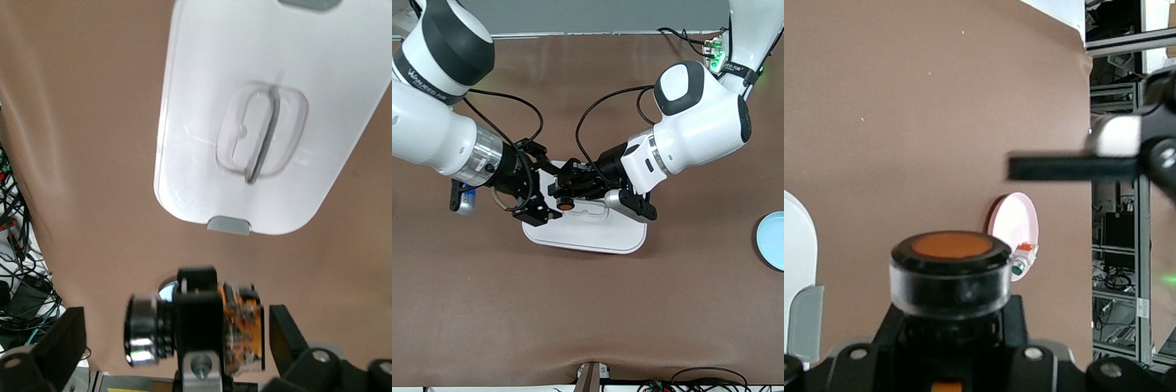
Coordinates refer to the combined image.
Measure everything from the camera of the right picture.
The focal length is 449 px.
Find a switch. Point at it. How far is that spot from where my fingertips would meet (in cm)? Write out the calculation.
Where the fingertips would meet: pixel (956, 335), depth ≈ 16.4 cm
Switch: pixel (950, 250), depth ≈ 12.9 cm
Forward = object depth − fingertip depth = 12.9 − 16.4 = -3.5 cm
Right of the fingertips ≈ 0.0 cm
Down from the fingertips ≈ -3.8 cm
Distance = √(forward² + right² + down²) = √((-3.5)² + 0.0² + (-3.8)²) = 5.2 cm
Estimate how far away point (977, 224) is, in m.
0.841
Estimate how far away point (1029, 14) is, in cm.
101.4
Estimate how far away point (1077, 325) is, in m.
1.232
